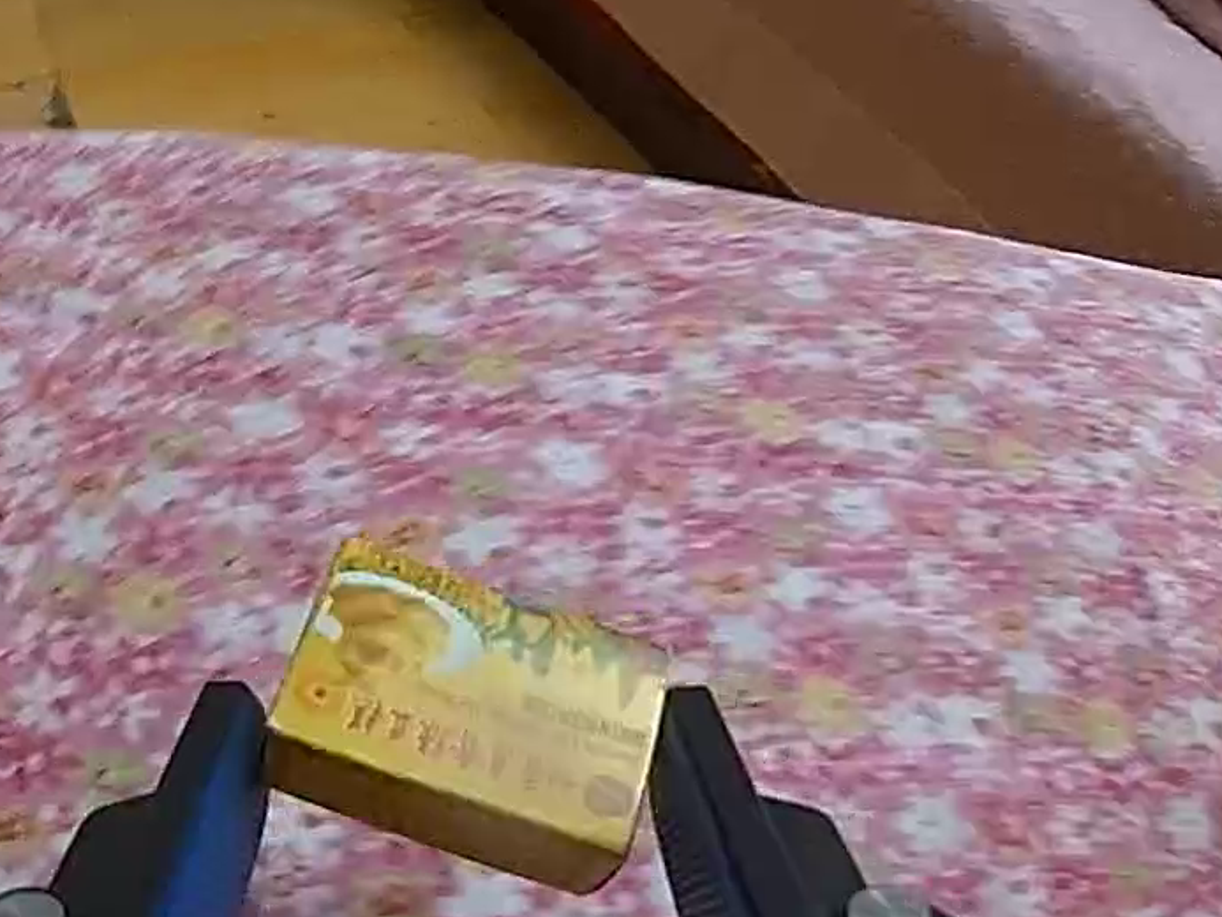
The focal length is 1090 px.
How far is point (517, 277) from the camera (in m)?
0.25
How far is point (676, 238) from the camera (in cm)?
26.3
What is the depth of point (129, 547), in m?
0.19
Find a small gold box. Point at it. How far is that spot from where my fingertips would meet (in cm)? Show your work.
Where the fingertips would meet: at (467, 716), depth ~ 13.1 cm
Small gold box: at (485, 729), depth ~ 10.9 cm
Ahead = object depth - fingertip depth = 10.9 - 13.1 = -2.2 cm
Right of the fingertips ~ 0.2 cm
Down from the fingertips ~ -0.4 cm
Distance = sqrt(ahead**2 + right**2 + down**2) = sqrt((-2.2)**2 + 0.2**2 + (-0.4)**2) = 2.2 cm
